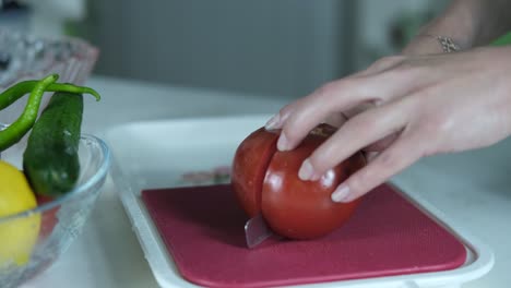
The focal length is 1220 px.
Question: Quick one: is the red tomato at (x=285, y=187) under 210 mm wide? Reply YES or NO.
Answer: YES

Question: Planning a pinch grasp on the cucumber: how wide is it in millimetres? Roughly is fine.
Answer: 31

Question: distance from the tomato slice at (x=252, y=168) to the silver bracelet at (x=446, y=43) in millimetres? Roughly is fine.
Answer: 283

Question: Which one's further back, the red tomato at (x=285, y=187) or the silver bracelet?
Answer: silver bracelet

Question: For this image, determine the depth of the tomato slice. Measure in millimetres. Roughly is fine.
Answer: 825

